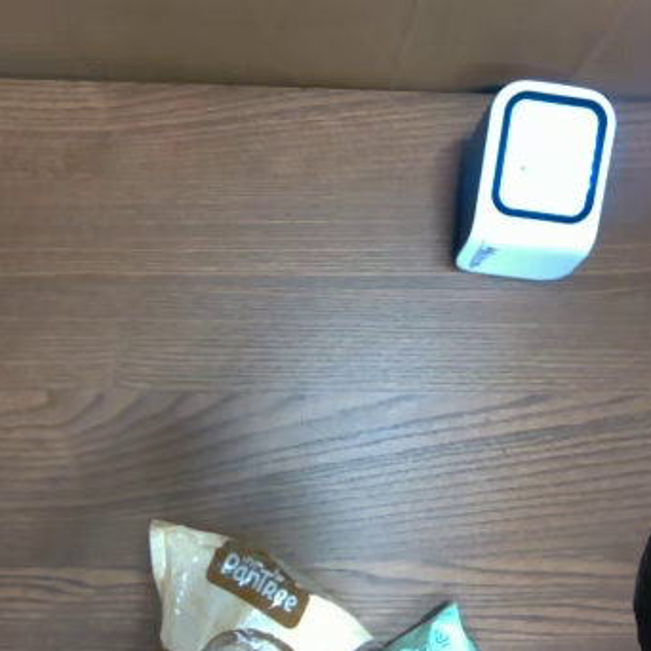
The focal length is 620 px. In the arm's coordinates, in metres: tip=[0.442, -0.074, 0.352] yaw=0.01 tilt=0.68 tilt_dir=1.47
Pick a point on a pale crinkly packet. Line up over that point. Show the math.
Pale crinkly packet: at (254, 631)
Where the gripper would land: (254, 500)
Gap right in the image ≈ 0.001 m
Gap up in the image ≈ -0.077 m
Image right, in the arm's axes = (cos(yaw), sin(yaw)) = (cos(0.01), sin(0.01)) = (1.000, 0.010)
Image up, in the arm's axes = (-sin(yaw), cos(yaw)) = (-0.010, 1.000)
Move = gap right × image right + gap up × image up = 0.001 × (1.000, 0.010) + (-0.077) × (-0.010, 1.000) = (0.002, -0.077) m
Goal = tip + move = (0.442, -0.074) + (0.002, -0.077) = (0.444, -0.151) m
Length of the move = √(0.002² + (-0.077)²) = 0.077 m
Lined up already (within 0.02 m)? 0.077 ≥ 0.02, so no
